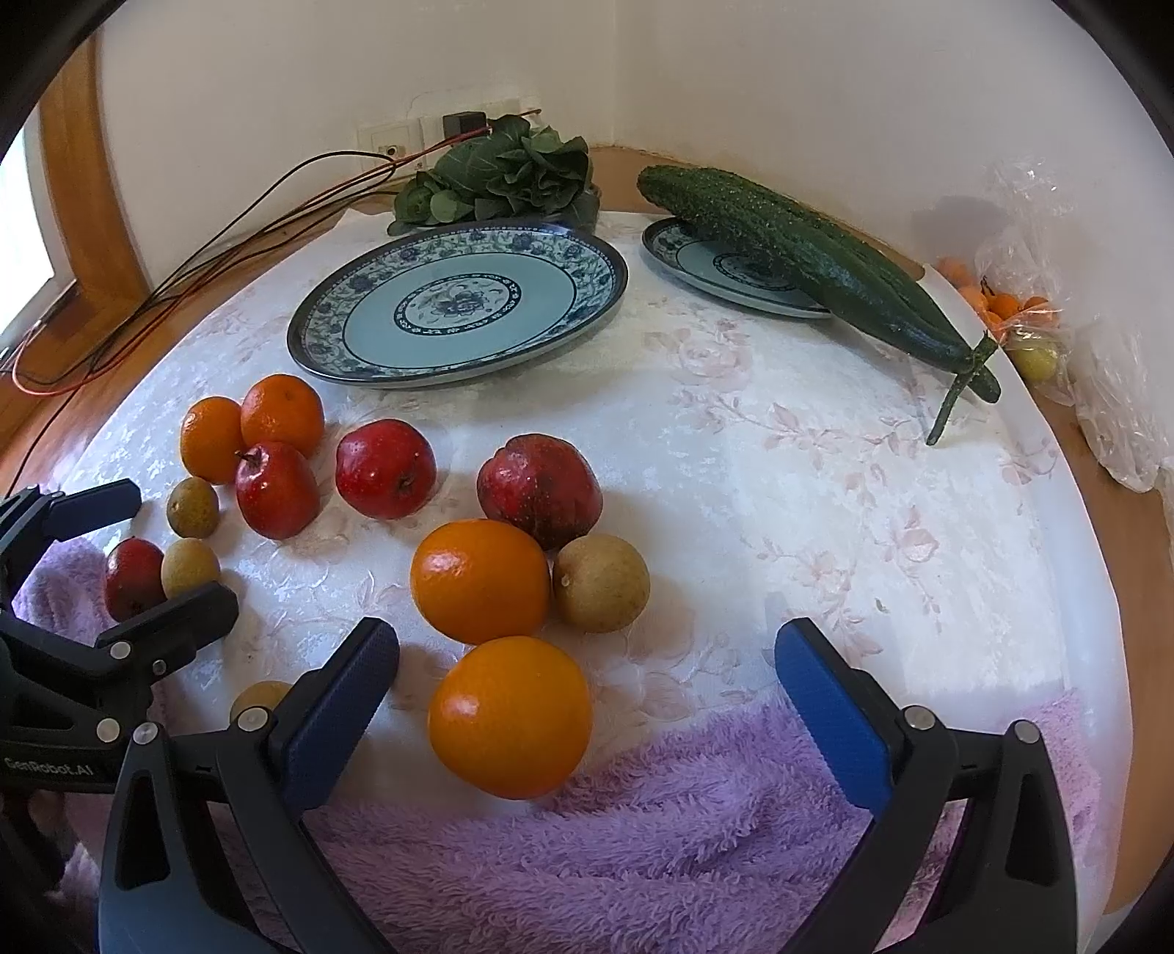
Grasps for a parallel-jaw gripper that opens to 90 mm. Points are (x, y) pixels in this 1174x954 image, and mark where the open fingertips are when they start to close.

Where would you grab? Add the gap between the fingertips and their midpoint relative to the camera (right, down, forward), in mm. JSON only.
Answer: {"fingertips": [[427, 802], [607, 642]], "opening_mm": 59, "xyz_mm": [-16, 53, 93]}

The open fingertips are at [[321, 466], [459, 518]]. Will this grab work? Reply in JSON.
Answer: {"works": false, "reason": "blocked"}

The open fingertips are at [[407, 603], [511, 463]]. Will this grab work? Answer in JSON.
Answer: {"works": false, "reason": "misses"}

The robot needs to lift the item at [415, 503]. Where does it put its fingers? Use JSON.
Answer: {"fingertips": [[349, 561], [458, 440]]}

